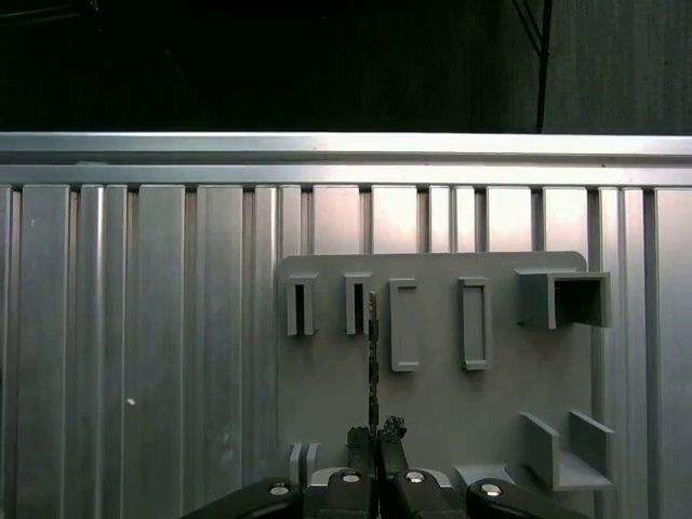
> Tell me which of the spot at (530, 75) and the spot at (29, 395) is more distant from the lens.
The spot at (530, 75).
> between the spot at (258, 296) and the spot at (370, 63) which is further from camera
The spot at (370, 63).
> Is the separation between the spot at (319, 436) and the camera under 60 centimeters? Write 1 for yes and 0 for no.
1
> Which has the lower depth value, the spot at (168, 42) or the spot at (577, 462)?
The spot at (577, 462).
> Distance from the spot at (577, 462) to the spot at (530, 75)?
112.1 centimeters.
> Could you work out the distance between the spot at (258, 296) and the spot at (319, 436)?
10.1 centimeters.
